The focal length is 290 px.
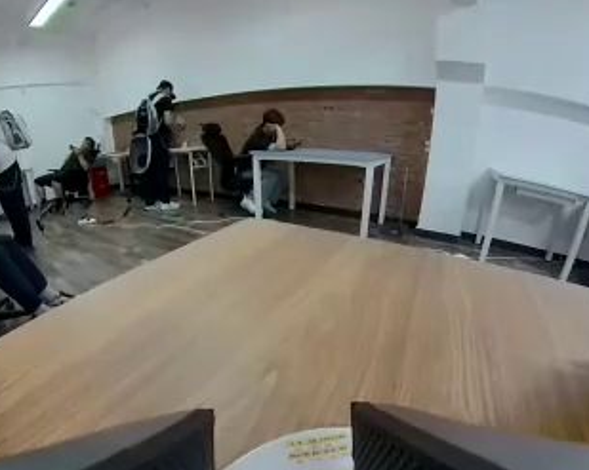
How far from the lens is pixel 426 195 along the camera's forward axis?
2.646m

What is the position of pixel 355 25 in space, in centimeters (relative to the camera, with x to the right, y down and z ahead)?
(59.6, -204.7, 249.8)

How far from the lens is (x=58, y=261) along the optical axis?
2.074 metres

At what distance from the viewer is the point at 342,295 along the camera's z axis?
0.299 metres

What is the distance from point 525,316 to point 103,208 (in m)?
4.602

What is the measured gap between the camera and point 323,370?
199 mm

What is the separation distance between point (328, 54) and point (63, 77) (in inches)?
178.17

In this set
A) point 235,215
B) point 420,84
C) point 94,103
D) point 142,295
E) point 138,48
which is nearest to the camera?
point 142,295

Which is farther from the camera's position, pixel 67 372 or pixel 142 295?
pixel 142 295

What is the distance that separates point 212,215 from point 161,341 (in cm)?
316.3

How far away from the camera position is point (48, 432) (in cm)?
12.1

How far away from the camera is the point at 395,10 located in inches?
90.23

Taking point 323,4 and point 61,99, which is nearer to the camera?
point 323,4

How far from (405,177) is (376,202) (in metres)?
0.409

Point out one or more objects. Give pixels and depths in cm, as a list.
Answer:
- plate (317, 450): 12.9 cm

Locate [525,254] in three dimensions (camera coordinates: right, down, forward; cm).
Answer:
(226.3, 14.0, 241.8)

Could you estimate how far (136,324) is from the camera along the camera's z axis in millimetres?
241

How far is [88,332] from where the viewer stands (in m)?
0.223
